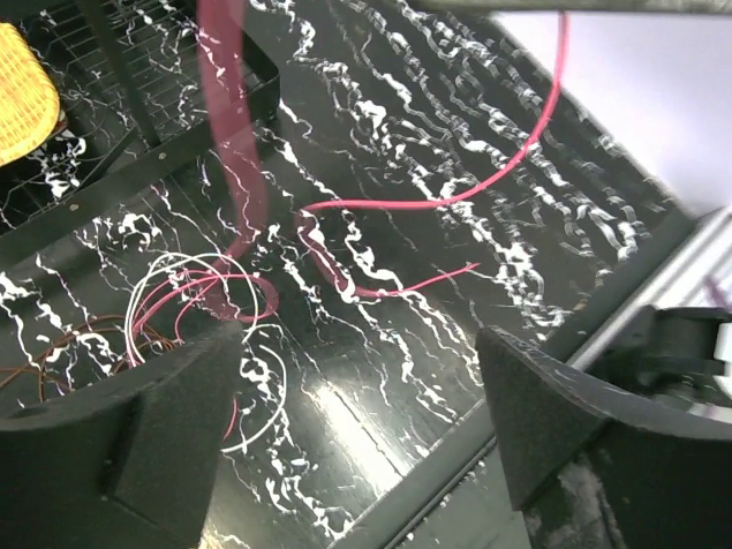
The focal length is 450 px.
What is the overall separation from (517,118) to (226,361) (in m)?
0.605

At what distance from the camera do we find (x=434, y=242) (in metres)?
0.530

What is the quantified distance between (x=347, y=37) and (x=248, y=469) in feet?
2.038

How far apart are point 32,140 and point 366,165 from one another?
340mm

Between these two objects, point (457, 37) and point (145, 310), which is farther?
point (457, 37)

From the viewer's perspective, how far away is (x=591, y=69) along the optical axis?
2.110 feet

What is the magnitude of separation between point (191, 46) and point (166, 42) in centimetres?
3.1

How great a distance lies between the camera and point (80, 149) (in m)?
0.497

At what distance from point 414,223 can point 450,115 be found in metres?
0.168

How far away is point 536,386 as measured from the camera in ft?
0.297

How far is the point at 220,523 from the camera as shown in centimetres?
8.7

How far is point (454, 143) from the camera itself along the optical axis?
58.0cm

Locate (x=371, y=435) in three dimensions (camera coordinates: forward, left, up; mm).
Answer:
(451, -6, -162)

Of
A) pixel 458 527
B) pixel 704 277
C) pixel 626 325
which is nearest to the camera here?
pixel 458 527

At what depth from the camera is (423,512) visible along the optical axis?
436 millimetres

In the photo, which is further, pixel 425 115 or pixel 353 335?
pixel 425 115

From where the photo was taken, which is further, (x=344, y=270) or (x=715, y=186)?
(x=715, y=186)

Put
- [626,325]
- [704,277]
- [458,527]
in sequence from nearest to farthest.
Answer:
[458,527], [626,325], [704,277]

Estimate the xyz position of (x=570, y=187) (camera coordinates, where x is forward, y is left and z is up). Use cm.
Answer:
(58.8, -26.8, 11.5)

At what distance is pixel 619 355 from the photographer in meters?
0.482

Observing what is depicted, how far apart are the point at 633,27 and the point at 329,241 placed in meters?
0.481

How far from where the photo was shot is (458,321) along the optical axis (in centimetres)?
50.4

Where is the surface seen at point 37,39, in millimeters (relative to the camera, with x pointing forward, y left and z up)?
(528, 386, 276)
